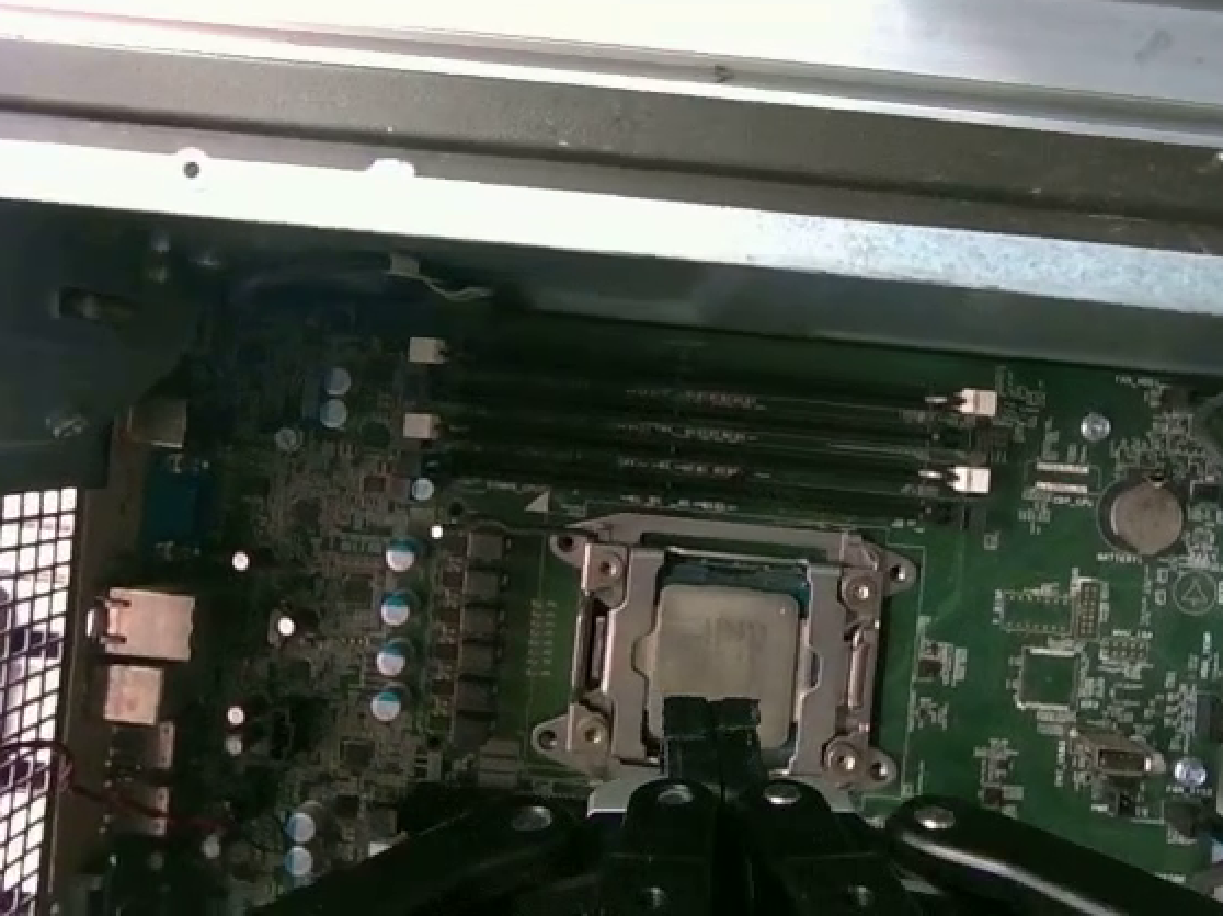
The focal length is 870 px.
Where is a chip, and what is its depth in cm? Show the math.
Location: (722, 640)
Edges: (642, 658), (797, 670)
Span in the image = sqrt((797 - 642)**2 + (670 - 658)**2) = 155 px
Physical span ~ 4.2 cm
Distance = focal length * physical span / span in the image = 870 * 4.2 / 155 = 23.6 cm
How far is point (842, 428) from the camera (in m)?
0.244
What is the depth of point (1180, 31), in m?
0.271
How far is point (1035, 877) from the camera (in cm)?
9.6
